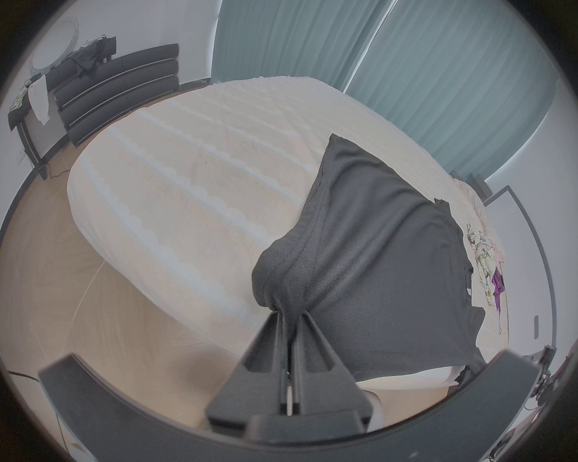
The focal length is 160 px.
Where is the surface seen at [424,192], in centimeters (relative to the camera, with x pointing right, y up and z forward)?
(45.7, 12.9, 41.3)

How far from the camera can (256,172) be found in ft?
0.705

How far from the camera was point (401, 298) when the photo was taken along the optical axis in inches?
7.17

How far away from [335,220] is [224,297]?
0.523 feet

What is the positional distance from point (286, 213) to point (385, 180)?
0.238 meters

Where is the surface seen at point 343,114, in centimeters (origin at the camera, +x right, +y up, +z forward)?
(22.3, 46.9, 52.1)

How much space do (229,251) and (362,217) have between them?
18.8cm

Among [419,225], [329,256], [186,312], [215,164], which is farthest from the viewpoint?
[419,225]

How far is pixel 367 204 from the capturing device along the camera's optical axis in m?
0.236

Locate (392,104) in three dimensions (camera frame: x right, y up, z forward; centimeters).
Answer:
(92.5, 112.8, 98.8)

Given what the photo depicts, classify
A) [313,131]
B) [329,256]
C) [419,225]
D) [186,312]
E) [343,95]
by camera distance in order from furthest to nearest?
[343,95], [313,131], [419,225], [329,256], [186,312]

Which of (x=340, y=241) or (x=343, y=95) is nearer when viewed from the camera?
(x=340, y=241)

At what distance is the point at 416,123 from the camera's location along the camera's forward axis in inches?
39.13

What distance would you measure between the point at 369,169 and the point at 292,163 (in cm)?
16.2

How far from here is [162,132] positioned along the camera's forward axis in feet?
0.662

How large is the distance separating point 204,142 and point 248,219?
166 mm

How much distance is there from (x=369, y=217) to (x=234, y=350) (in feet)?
0.803

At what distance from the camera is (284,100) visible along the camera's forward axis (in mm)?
412

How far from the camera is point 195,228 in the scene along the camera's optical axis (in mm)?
151

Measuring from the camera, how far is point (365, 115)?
0.660 metres

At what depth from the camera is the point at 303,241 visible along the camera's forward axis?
162 mm

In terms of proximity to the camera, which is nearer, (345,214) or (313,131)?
(345,214)

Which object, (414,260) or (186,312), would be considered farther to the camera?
(414,260)
